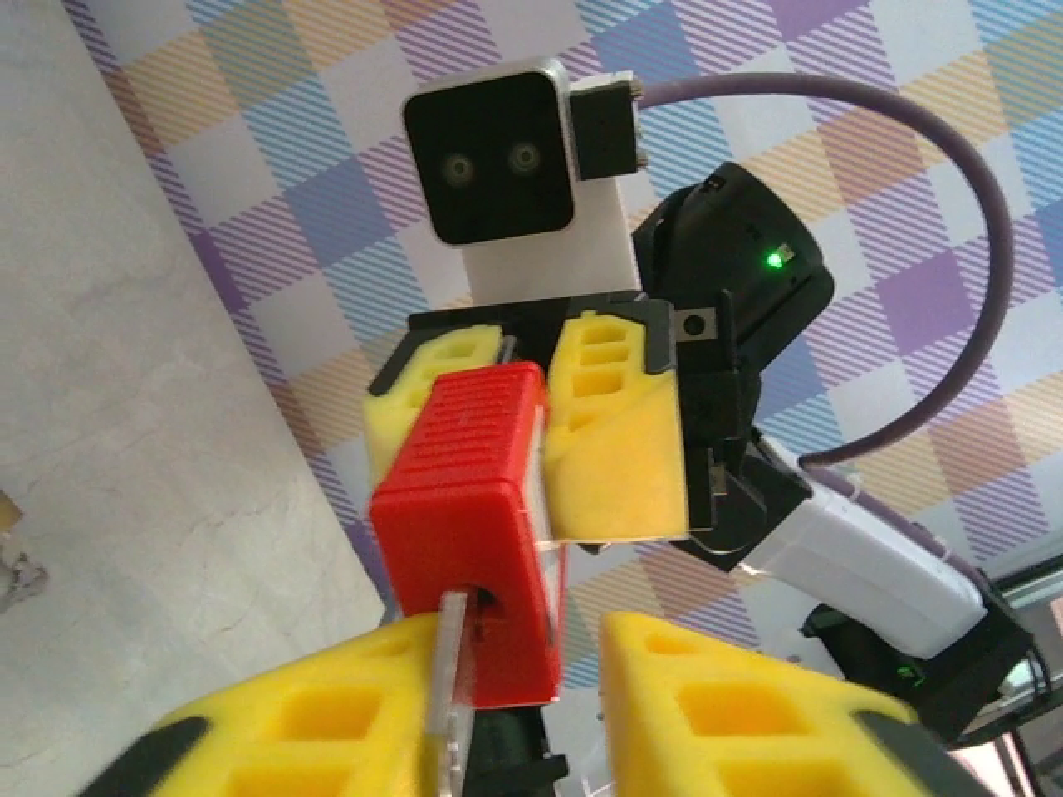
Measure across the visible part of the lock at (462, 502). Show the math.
Actual size ≈ 5.6 cm
Edges: (446, 376), (490, 708)
Size in pixels = √((490 − 446)² + (708 − 376)²) = 335 px
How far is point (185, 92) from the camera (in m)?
0.66
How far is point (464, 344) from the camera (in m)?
0.16
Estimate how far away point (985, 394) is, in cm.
70.8
